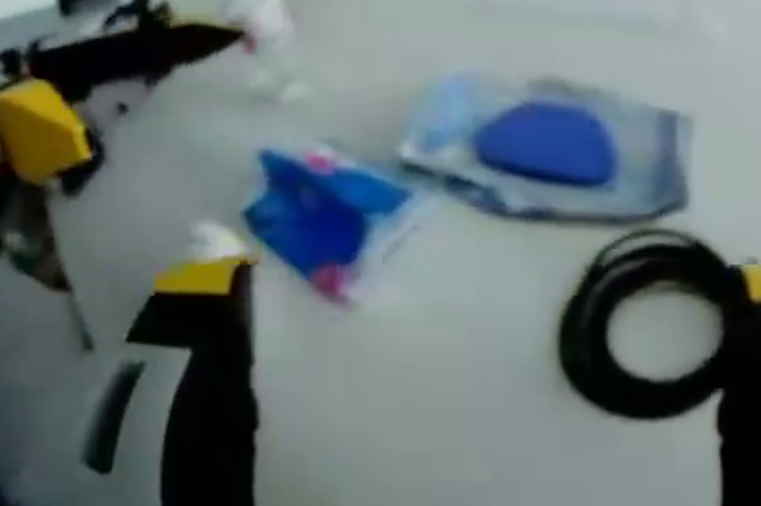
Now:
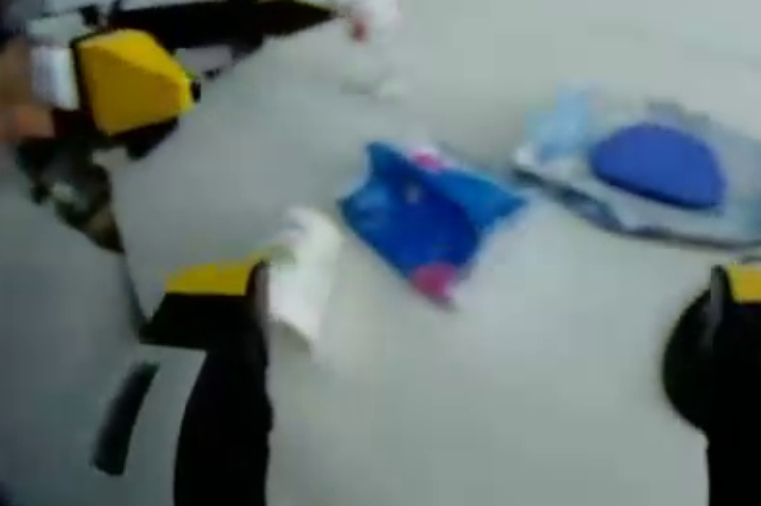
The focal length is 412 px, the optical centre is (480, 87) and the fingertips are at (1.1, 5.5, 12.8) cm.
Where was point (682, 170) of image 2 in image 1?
[570, 147]
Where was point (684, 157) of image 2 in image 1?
[572, 133]
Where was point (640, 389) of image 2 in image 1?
[538, 372]
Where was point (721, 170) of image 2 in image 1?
[612, 143]
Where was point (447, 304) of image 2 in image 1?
[345, 302]
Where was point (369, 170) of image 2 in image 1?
[266, 179]
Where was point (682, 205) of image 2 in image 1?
[572, 183]
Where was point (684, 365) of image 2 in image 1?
[576, 345]
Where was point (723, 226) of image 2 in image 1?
[614, 201]
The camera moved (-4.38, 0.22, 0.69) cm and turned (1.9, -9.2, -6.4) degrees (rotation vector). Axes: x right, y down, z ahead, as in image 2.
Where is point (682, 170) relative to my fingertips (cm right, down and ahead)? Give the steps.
Same point in image 1: (570, 147)
Lens distortion: too large to triangulate
Depth by eye: about 27.3 cm
Right of the camera: about 14.9 cm
Down from the camera: about 6.2 cm
From the fingertips = (right, down, depth) - fingertips = (14.9, 6.2, 27.3) - (1.1, 5.5, 12.8) = (13.8, 0.7, 14.5) cm
Between the fingers? no
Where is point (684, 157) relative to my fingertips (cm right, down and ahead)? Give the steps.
Same point in image 1: (572, 133)
Lens distortion: too large to triangulate
Depth by eye: about 28.3 cm
Right of the camera: about 15.6 cm
Down from the camera: about 5.4 cm
From the fingertips = (right, down, depth) - fingertips = (15.6, 5.4, 28.3) - (1.1, 5.5, 12.8) = (14.5, -0.1, 15.5) cm
Between the fingers? no
